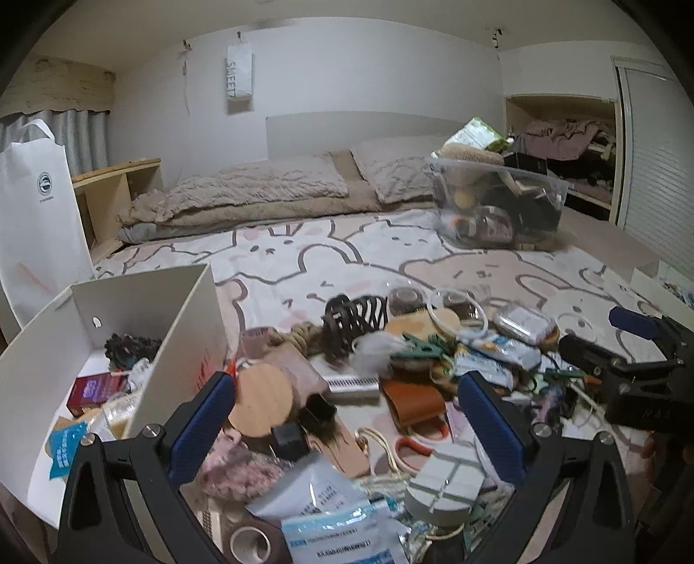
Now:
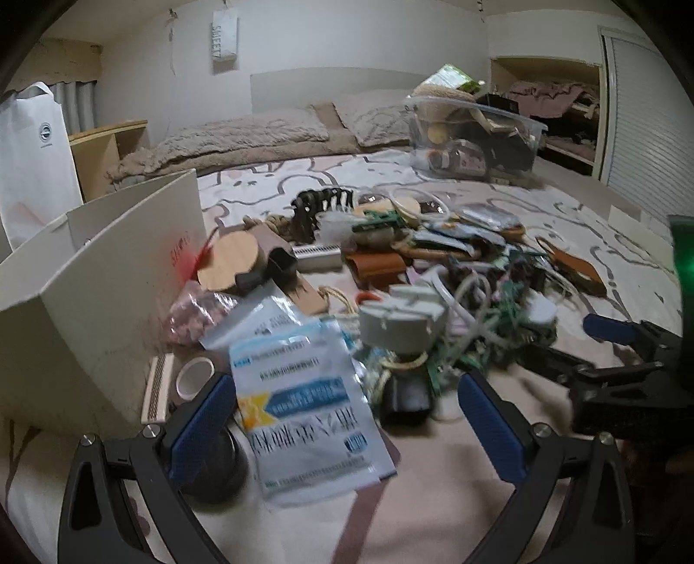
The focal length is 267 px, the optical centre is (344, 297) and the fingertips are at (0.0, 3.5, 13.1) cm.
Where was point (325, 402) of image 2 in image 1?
out of view
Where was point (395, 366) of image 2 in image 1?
[437, 538]
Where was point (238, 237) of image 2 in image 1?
[269, 372]
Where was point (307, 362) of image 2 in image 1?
[360, 544]
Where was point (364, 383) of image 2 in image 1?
[408, 551]
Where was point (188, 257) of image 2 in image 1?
[211, 374]
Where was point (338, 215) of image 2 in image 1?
[375, 340]
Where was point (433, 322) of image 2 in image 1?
[474, 500]
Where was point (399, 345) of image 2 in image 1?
[442, 522]
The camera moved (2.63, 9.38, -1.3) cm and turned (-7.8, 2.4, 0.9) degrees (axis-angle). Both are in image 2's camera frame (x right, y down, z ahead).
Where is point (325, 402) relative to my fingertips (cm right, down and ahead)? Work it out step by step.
Same point in image 1: out of view, so can't triangulate
Depth ≈ 12.7 cm
Right of the camera ≈ -1.0 cm
Down from the camera ≈ 5.3 cm
Offset = (right, down, depth) - fingertips = (-1.0, 5.3, 12.7) - (0.0, 3.5, 13.1) = (-1.0, 1.8, -0.4) cm
If I closed now, would that point be between the fingertips? maybe
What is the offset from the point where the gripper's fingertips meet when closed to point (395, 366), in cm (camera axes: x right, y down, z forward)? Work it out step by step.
Same point in image 1: (437, 538)
Lens distortion: too large to triangulate
Depth ≈ 14.0 cm
Right of the camera ≈ 2.8 cm
Down from the camera ≈ 3.7 cm
Offset = (right, down, depth) - fingertips = (2.8, 3.7, 14.0) - (0.0, 3.5, 13.1) = (2.8, 0.2, 0.9) cm
If I closed now, would that point be between the fingertips? maybe
